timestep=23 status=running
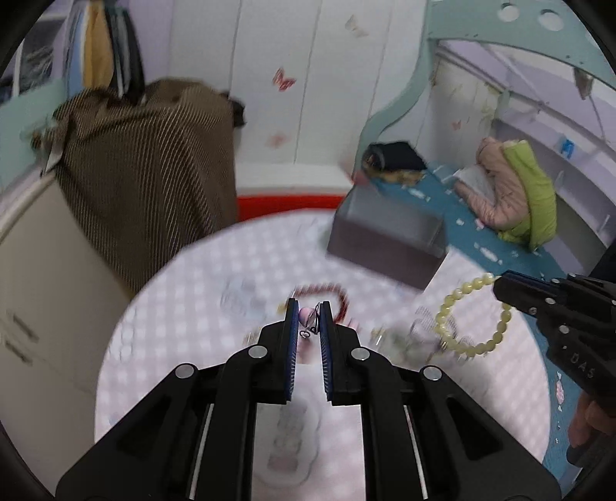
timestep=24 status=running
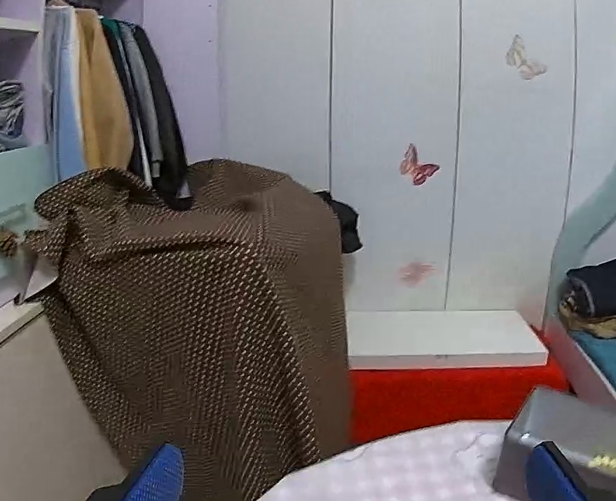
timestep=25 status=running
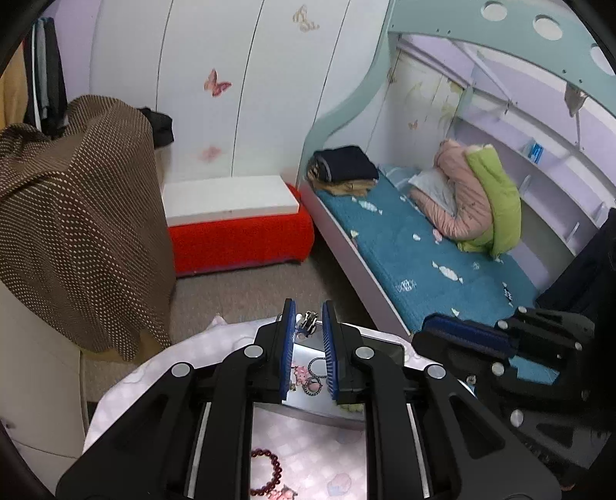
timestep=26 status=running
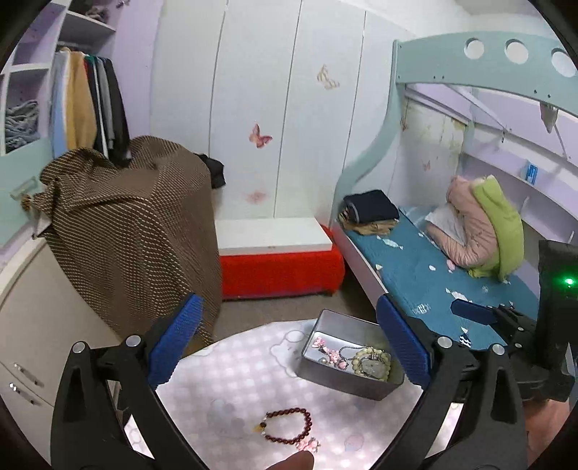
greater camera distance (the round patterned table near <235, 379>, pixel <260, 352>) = pixel <260, 352>
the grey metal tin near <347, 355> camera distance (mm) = 312
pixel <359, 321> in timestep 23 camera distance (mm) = 243
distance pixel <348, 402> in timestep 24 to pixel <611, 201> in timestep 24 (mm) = 1112
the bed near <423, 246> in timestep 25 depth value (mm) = 1005
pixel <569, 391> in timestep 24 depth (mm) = 1092
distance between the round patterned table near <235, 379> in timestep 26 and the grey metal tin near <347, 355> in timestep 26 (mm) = 179
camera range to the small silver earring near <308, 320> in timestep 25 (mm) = 130
